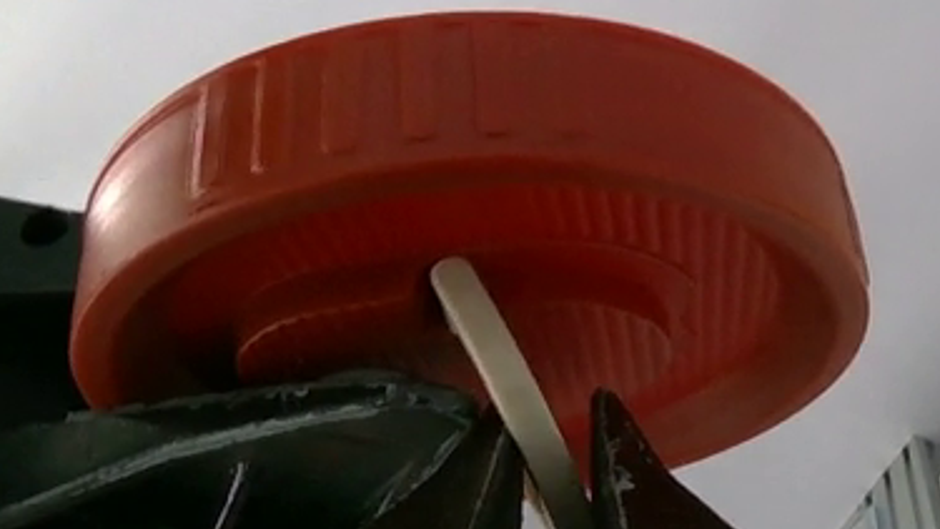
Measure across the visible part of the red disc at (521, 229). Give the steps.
Actual size ≈ 9.4 cm
Edges: (96, 187), (862, 264)
Apparent size = √((862 − 96)² + (264 − 187)²) = 770 px
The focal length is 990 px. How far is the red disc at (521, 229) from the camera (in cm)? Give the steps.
Depth = focal length × actual size ÷ apparent size = 990 × 9.4 ÷ 770 = 12.1 cm
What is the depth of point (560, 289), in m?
0.139
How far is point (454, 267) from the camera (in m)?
0.127
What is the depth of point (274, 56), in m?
0.108
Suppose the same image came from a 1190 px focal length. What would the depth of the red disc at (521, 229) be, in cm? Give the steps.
Depth = focal length × actual size ÷ apparent size = 1190 × 9.4 ÷ 770 = 14.5 cm
